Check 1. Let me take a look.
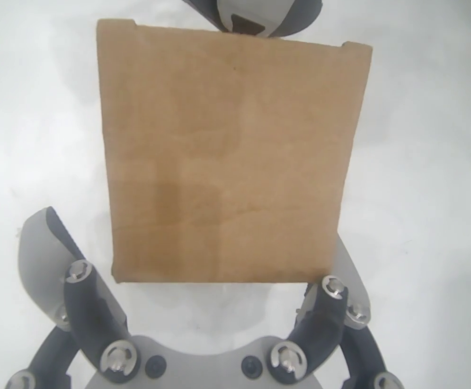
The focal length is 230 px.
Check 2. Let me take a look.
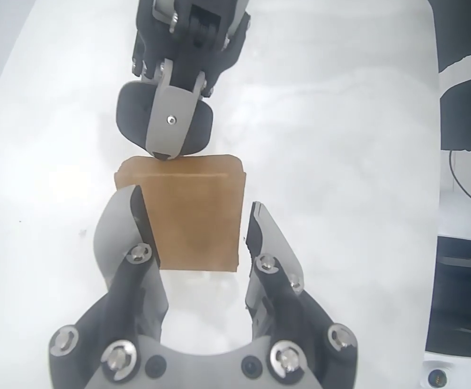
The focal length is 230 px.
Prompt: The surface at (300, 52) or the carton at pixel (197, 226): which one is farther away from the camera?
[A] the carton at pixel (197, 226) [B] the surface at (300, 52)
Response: B

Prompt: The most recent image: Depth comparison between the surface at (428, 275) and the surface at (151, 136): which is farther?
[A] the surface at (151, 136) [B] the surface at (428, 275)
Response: B

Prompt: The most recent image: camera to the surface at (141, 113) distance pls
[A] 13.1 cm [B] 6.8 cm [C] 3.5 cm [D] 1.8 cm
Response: A

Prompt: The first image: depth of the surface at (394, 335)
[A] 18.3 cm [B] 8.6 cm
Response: A

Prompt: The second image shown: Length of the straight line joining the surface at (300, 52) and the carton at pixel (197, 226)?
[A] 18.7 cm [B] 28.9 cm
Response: B

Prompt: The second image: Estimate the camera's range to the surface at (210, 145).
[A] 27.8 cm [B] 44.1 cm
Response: A

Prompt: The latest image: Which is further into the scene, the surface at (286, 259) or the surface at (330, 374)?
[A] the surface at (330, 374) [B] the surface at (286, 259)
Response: B

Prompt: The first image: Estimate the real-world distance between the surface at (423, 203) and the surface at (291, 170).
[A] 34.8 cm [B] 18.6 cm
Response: B

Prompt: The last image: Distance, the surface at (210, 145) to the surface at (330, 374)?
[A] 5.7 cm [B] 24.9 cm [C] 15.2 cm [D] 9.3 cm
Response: B

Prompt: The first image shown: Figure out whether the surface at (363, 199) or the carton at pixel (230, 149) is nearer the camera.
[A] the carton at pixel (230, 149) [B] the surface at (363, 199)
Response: A

